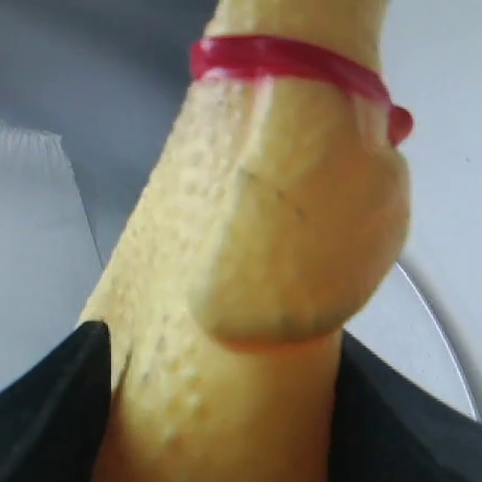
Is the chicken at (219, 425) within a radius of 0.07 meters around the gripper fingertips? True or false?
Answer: true
